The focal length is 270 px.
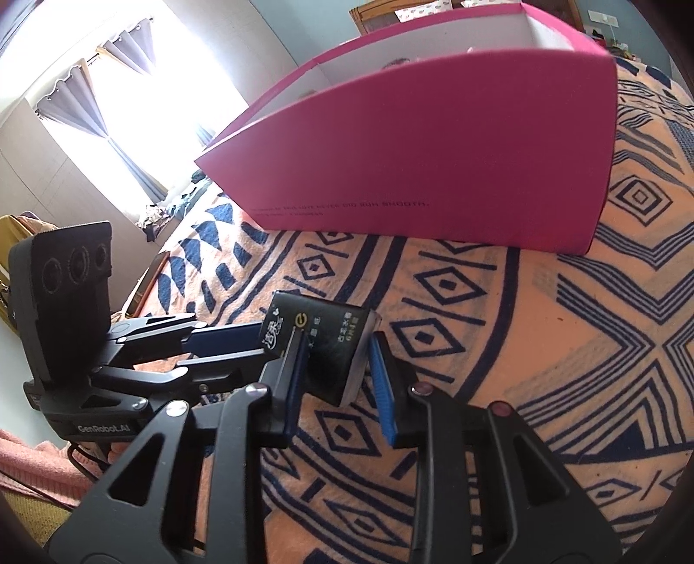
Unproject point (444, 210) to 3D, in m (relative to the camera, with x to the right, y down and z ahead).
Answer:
(0.058, -0.033, 0.132)

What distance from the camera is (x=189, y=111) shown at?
1.859 metres

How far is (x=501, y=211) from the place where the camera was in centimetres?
11.1

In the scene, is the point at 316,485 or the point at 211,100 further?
the point at 211,100

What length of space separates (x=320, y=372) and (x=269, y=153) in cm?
13.3

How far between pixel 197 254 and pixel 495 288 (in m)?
0.359

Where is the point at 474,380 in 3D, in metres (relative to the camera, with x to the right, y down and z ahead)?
(0.064, 0.050, 0.104)

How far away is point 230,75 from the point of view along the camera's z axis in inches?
71.06

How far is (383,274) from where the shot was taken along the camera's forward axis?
16.6cm

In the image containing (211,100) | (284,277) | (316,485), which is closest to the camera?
(316,485)

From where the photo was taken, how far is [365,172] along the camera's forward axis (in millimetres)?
135

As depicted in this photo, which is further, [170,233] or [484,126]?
[170,233]

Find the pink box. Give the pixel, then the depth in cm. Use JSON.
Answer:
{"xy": [434, 143], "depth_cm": 9.8}

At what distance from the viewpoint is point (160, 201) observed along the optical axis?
193.6cm

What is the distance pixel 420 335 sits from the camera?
0.430ft

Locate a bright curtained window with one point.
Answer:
(130, 100)

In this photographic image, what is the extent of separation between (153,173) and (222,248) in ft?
7.552

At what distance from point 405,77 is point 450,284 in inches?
4.17

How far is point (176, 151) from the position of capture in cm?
194.2
